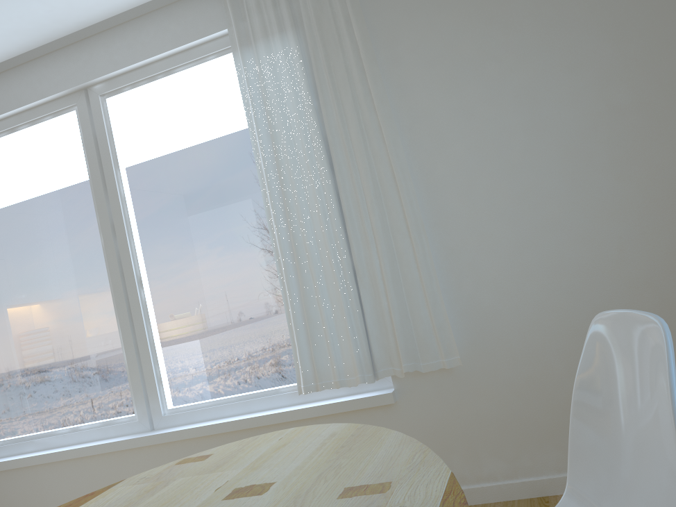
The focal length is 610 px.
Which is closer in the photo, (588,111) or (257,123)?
(588,111)

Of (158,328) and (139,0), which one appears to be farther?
(158,328)

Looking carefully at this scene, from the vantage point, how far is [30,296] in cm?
360

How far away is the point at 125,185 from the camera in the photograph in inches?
133

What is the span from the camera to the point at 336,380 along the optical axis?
2.80 m

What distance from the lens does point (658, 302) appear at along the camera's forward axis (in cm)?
252

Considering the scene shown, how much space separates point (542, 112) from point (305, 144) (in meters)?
1.07

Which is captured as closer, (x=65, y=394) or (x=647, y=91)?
(x=647, y=91)

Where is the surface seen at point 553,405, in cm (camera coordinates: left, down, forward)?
(-92, 65, 265)

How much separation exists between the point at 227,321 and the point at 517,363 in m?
1.46

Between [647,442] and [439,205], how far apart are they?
1717mm

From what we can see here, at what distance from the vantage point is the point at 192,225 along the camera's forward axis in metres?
3.27

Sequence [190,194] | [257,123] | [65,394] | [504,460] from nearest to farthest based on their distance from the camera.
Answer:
[504,460] → [257,123] → [190,194] → [65,394]

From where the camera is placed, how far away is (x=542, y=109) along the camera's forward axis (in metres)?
2.63

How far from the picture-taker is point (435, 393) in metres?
2.80

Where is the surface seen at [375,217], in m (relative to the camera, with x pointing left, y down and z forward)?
(-0.17, -0.16, 2.77)

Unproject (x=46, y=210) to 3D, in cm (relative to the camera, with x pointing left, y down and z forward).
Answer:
(168, -25, 356)

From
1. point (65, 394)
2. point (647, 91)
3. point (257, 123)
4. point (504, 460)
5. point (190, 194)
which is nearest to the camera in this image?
point (647, 91)

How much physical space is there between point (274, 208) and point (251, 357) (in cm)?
80

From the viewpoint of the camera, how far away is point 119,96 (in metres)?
3.39

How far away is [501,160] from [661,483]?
1.79 m

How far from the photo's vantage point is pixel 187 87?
326 cm

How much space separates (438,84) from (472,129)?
0.26 meters
